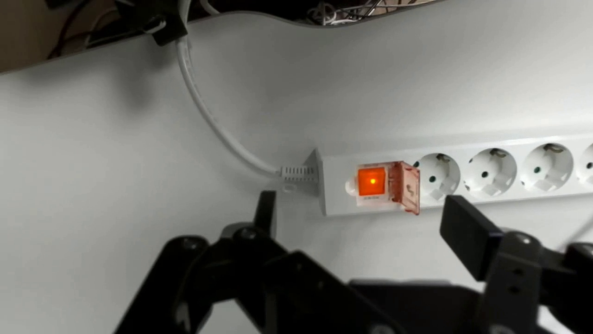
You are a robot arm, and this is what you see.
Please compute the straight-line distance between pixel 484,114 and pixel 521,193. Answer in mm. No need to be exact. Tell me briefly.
approx 69 mm
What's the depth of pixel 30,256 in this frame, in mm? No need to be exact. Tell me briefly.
Somewhere near 307 mm.
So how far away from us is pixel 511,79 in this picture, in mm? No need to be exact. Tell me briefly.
Approximately 273 mm.
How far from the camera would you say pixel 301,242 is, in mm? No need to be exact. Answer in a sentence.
The depth is 308 mm.
